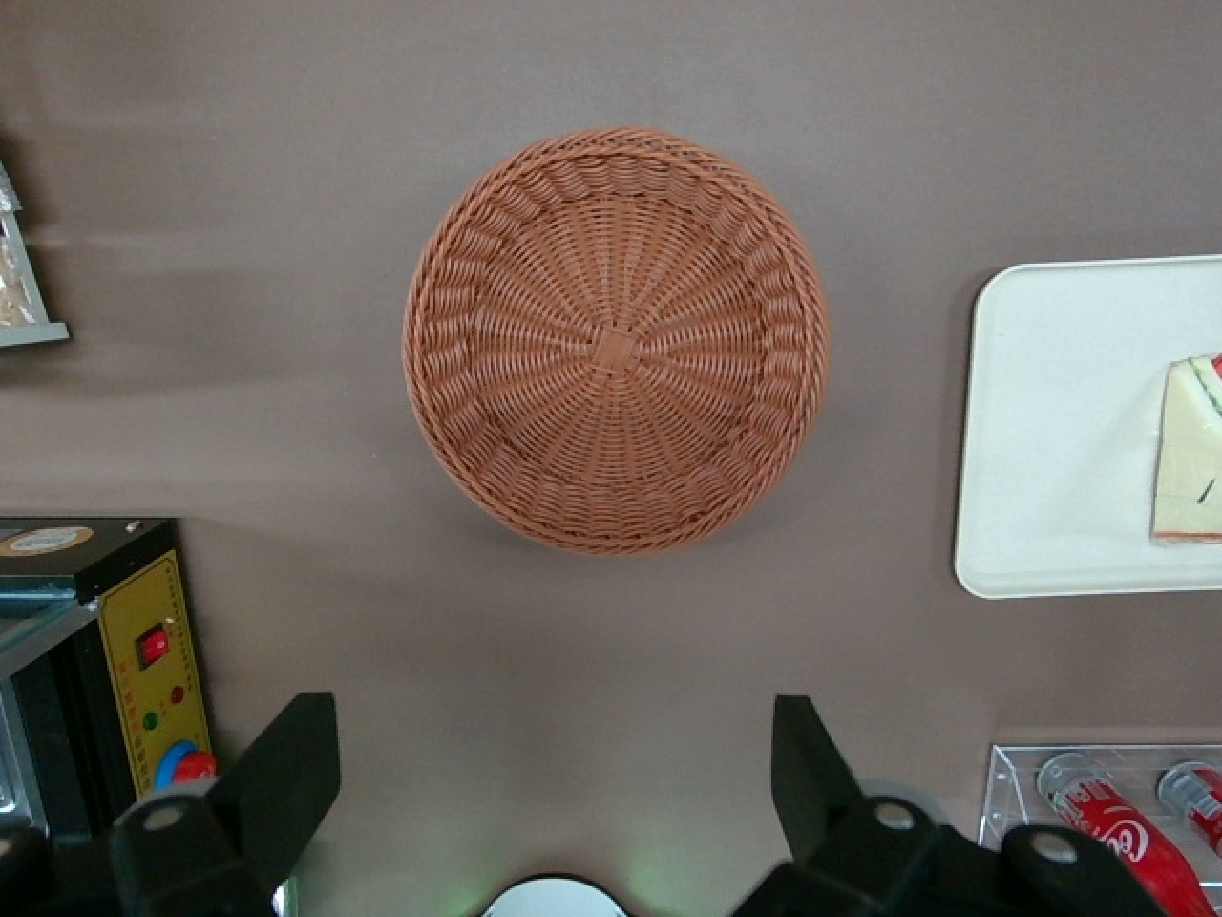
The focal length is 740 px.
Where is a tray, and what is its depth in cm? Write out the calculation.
Pixel: (1062, 419)
Edges: (1087, 262), (1087, 595)
Span in pixels = 595 - 262 = 333 px
True span ≈ 26.7 cm
Distance = focal length × true span / span in pixels = 740 × 26.7 / 333 = 59.3 cm
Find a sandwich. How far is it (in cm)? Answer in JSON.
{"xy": [1186, 455], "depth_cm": 57.4}
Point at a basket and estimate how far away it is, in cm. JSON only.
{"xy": [615, 342], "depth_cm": 54.9}
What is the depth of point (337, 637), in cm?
63.5
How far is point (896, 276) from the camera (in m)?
0.55
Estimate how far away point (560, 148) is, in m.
0.48
